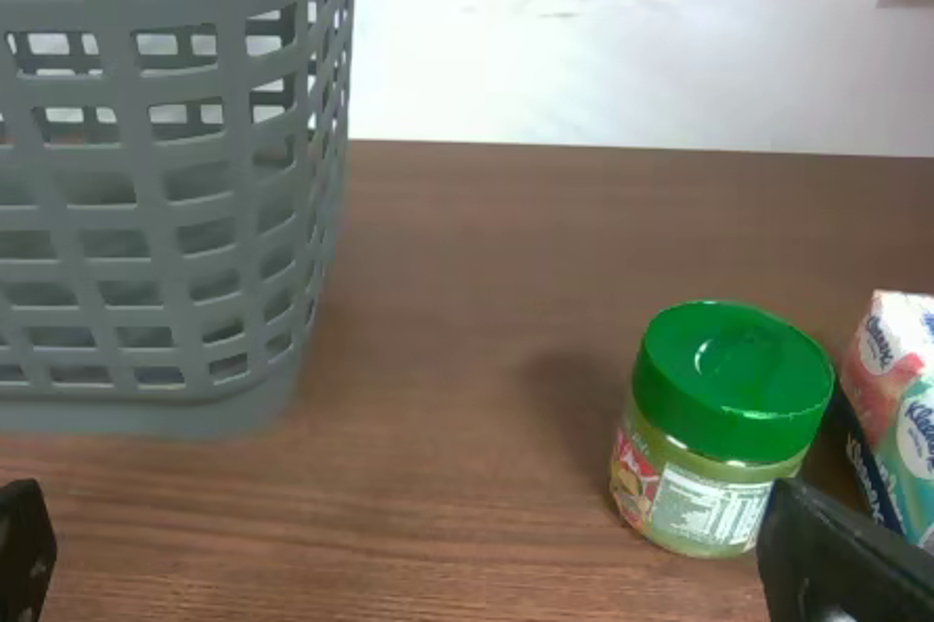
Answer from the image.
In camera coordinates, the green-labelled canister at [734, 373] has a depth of 23.5 cm.
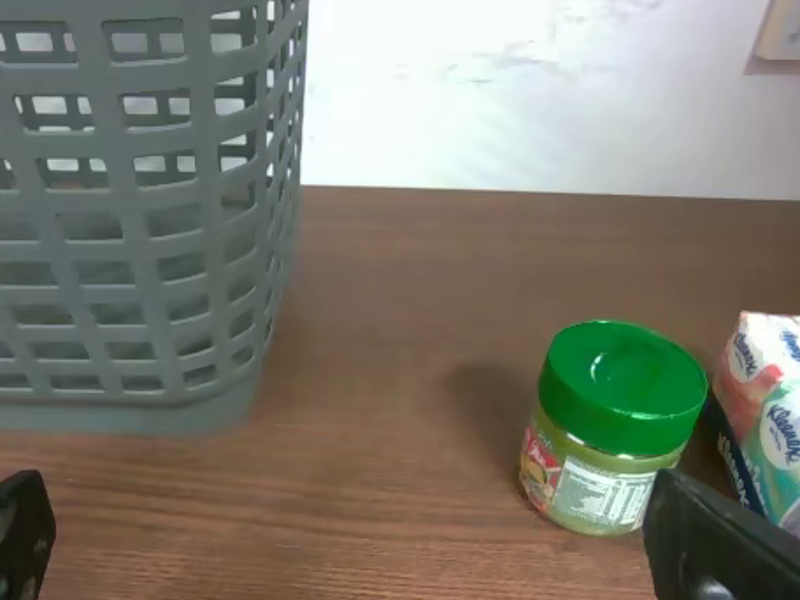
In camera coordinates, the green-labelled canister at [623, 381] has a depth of 23.5 cm.
